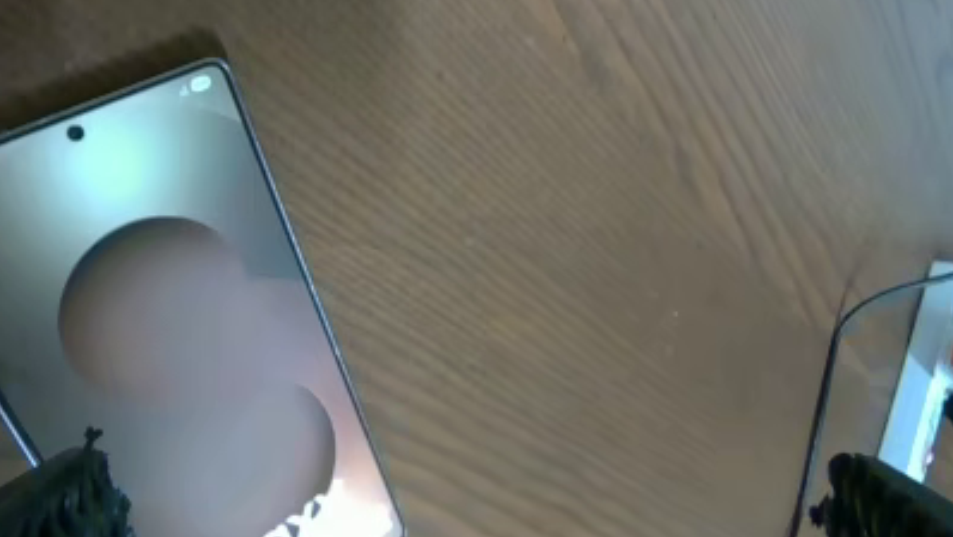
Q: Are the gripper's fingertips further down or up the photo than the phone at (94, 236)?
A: Down.
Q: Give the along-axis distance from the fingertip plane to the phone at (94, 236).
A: 82 mm.
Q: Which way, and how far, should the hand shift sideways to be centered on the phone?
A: 87 mm left.
